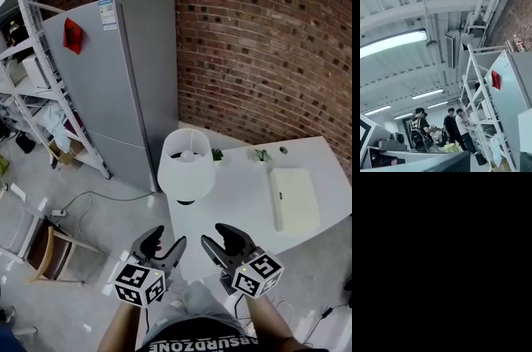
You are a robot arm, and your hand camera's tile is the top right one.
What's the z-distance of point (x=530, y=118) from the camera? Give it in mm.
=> 236 mm
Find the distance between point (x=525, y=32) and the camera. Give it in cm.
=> 108.4 cm
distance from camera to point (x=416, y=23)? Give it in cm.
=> 203.0 cm
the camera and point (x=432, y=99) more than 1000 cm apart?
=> nope
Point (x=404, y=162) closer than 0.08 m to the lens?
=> nope
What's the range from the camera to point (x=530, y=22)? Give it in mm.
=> 959 mm
